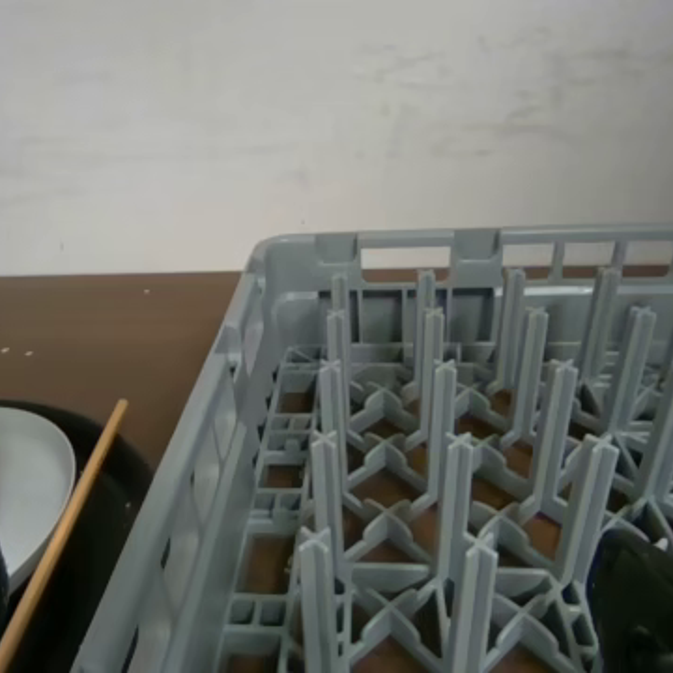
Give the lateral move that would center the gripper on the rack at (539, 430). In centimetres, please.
right: 12.4cm

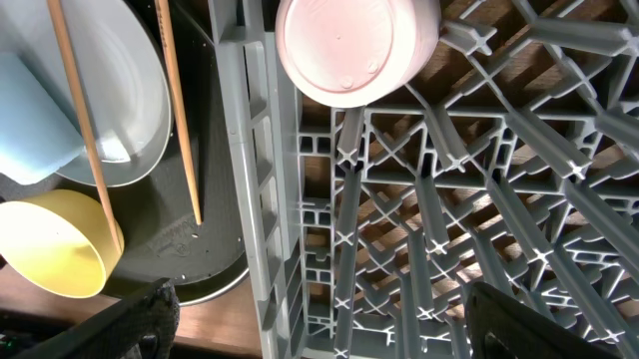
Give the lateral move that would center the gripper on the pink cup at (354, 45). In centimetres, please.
right: 1.5cm

